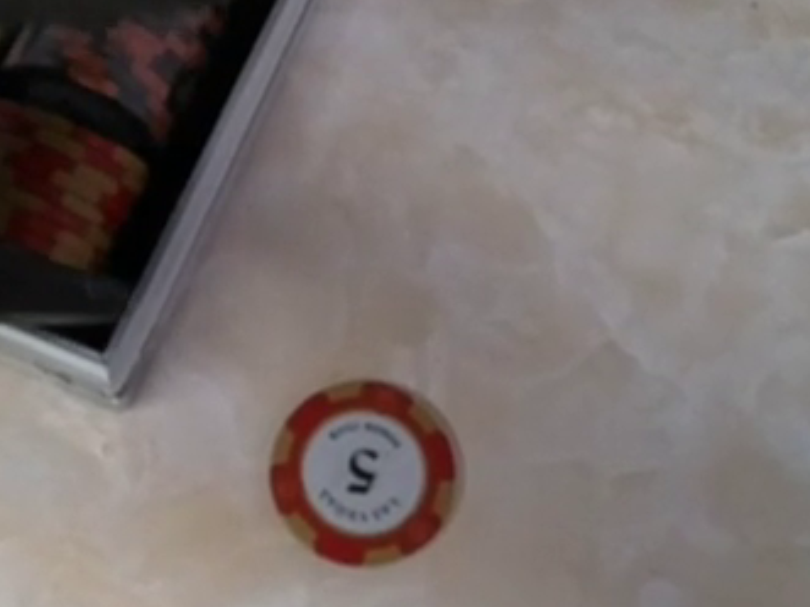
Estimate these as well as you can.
[request] Any idea how wide the chip at (368, 476) is?
[reply] Around 4.0 centimeters.
[request] Quick one: depth of the chip at (368, 476)?
[reply] Around 26.3 centimeters.
